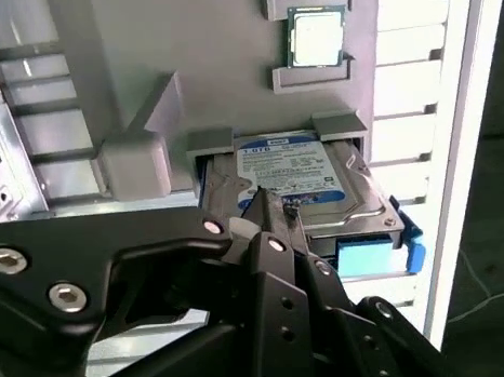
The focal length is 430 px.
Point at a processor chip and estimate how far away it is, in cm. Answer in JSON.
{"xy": [316, 27], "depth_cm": 27.7}
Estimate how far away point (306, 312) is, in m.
0.095
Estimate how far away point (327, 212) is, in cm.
22.1
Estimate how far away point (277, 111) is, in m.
0.320
